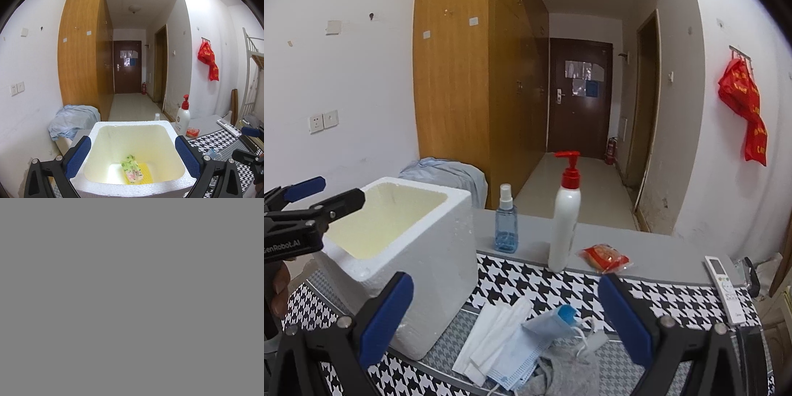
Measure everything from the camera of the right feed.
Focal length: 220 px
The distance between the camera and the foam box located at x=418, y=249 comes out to 19.4 centimetres.
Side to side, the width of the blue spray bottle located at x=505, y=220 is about 3.9 centimetres.
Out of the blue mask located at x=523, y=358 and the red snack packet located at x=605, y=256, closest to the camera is the blue mask.
